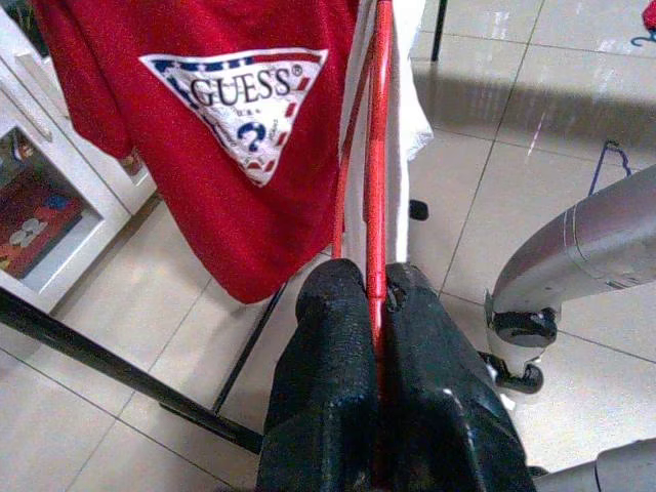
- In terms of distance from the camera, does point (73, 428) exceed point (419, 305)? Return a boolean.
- true
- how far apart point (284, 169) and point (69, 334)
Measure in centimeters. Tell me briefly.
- I get 37.4 centimeters.
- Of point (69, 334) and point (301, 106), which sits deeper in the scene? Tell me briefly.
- Farther: point (301, 106)
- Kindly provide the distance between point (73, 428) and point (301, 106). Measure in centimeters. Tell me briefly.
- It's about 83.8 centimeters.
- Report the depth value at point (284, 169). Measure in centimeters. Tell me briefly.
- 65.1 centimeters from the camera.
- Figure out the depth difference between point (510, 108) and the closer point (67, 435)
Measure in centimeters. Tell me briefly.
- by 47.5 centimeters
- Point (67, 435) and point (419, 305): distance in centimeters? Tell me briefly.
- Best guess: 106.8 centimeters.
